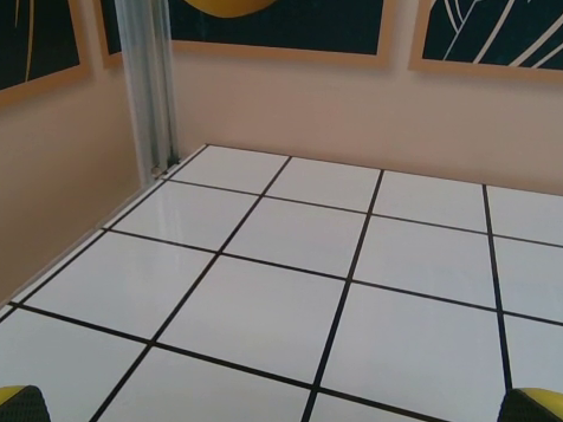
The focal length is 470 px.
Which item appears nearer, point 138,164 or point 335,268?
point 335,268

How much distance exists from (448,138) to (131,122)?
12.79 inches

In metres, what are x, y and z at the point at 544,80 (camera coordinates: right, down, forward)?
(0.232, -0.114, 0.425)

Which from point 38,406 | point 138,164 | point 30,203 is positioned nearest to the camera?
point 38,406

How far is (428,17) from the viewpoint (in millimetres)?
426

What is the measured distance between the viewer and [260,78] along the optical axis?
0.496 meters

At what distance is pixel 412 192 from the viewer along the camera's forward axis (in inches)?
17.89

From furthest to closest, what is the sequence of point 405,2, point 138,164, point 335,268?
point 138,164
point 405,2
point 335,268

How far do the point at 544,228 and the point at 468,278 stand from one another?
112 mm

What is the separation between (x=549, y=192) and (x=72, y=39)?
0.467 meters

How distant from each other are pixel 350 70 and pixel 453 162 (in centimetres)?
13.9

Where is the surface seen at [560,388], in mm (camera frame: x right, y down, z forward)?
(153, 97, 253)

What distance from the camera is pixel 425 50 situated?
440 mm

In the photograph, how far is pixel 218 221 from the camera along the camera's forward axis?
400 mm

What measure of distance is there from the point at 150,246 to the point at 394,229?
0.655 feet

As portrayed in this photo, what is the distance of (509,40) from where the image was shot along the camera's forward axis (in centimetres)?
41.8

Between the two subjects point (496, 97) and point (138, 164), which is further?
point (138, 164)

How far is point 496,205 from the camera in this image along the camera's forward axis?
0.436 m

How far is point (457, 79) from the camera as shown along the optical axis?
44.4 cm

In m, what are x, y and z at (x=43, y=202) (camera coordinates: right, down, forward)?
(-0.202, -0.007, 0.388)

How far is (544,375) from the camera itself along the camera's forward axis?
10.26 inches

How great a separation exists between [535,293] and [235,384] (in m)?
0.217

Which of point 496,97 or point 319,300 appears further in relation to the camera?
point 496,97
